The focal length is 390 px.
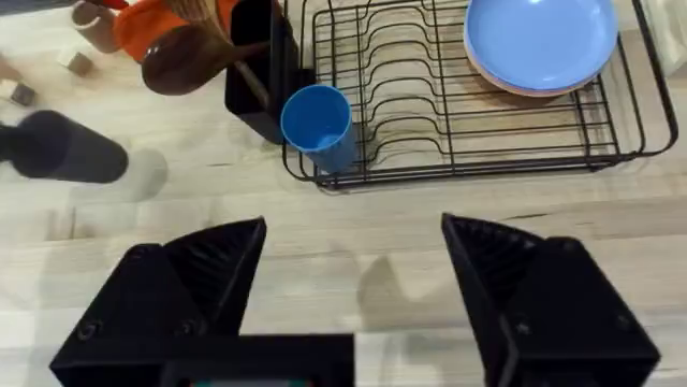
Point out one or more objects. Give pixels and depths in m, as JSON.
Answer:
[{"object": "rack", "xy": [462, 171], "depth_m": 0.493}, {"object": "light blue cup", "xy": [318, 123], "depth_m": 0.480}]

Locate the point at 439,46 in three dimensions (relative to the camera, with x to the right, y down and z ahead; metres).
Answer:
(0.127, -0.196, 0.546)

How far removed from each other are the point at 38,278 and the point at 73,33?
40.4cm

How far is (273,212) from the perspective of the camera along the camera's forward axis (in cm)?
51.7

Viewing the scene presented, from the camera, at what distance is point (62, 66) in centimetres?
59.9

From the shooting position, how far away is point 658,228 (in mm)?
448

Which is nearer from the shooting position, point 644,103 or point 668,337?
point 668,337

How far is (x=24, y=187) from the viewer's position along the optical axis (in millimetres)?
580

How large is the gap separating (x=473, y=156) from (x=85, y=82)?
604 millimetres

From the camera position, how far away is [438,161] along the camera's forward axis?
0.503 m

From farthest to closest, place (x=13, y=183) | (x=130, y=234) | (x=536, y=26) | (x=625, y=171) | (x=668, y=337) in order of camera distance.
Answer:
(x=13, y=183), (x=130, y=234), (x=536, y=26), (x=625, y=171), (x=668, y=337)

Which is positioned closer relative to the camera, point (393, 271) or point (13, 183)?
point (393, 271)

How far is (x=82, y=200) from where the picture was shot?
560 mm

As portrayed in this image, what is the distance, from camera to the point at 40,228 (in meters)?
0.556

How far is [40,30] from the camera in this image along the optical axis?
668 mm

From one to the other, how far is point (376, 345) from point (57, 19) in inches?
29.19

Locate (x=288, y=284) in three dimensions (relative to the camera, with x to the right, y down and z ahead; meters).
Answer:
(-0.074, 0.120, 0.487)

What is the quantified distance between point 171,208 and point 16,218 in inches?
9.42
